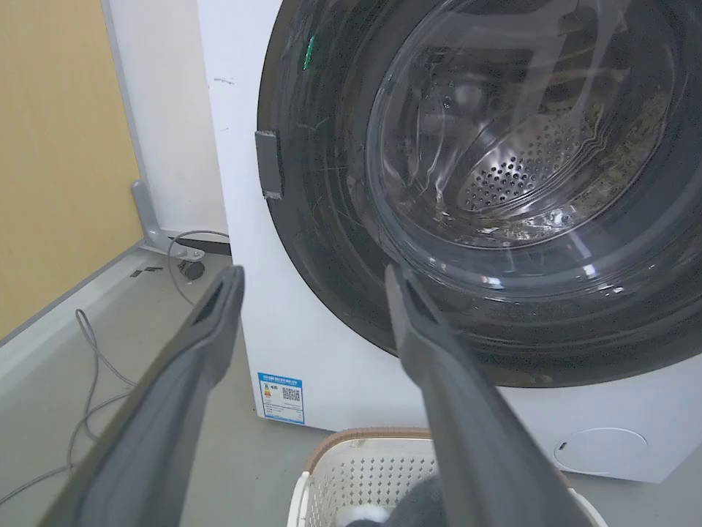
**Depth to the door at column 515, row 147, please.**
Around 0.367 m.

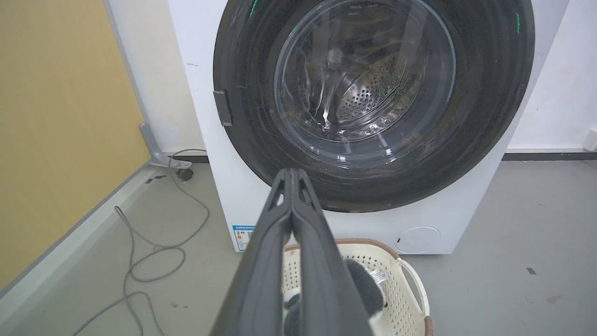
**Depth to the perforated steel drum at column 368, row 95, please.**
Around 0.447 m.

